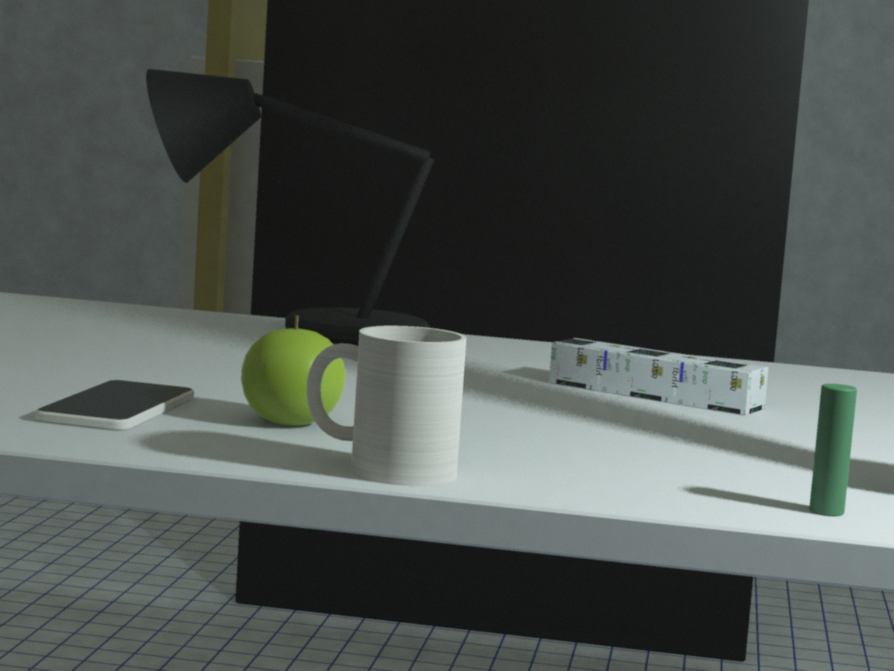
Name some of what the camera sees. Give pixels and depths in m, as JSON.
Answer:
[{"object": "cylinder", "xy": [833, 449], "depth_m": 1.164}, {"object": "box", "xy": [659, 376], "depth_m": 1.551}]

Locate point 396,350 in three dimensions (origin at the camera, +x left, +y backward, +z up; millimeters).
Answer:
(32, -1163, -9)

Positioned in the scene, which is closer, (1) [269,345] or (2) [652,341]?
(1) [269,345]

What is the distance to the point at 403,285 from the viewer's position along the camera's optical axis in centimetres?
282.3

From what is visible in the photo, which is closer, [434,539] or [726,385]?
[434,539]

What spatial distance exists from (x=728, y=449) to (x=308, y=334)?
329 mm

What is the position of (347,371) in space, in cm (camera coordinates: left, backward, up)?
(8.8, -159.6, -3.2)

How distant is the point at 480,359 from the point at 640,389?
0.675 feet

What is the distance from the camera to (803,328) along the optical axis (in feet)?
14.73

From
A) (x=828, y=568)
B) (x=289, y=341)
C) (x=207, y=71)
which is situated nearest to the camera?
(x=828, y=568)

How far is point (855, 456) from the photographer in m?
1.37

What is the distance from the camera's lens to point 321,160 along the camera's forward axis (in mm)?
2817

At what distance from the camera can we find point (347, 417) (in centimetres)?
139.0

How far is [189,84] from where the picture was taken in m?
1.76

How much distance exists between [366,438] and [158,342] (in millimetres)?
551

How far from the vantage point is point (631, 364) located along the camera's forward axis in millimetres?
1564

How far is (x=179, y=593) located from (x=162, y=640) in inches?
9.72

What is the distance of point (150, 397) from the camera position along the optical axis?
1.37m
